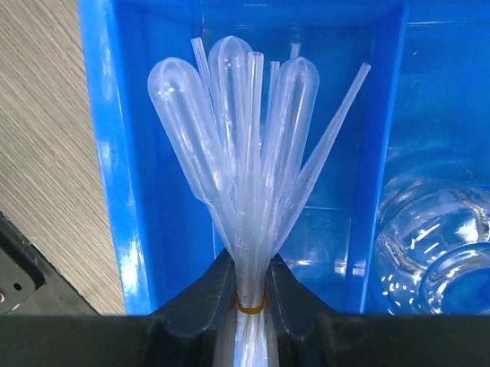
How far off are the gripper fingertips from the blue bin at (108, 134)? Round it. Answer "N/A" if you can't see it.

7 centimeters, roughly.

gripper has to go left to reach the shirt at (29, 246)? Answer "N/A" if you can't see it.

N/A

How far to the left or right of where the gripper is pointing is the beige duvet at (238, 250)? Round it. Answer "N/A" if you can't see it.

N/A

